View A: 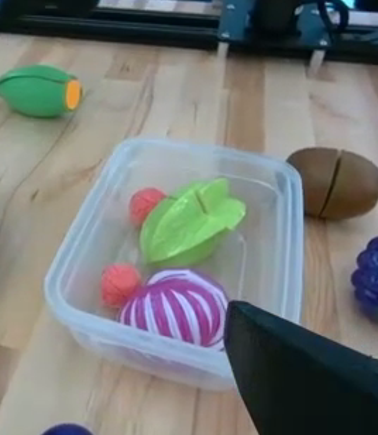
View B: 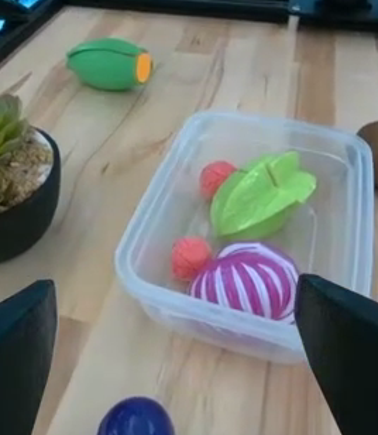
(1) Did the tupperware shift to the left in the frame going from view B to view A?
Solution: yes
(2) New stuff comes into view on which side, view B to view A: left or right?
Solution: right
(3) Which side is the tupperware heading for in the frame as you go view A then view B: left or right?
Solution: right
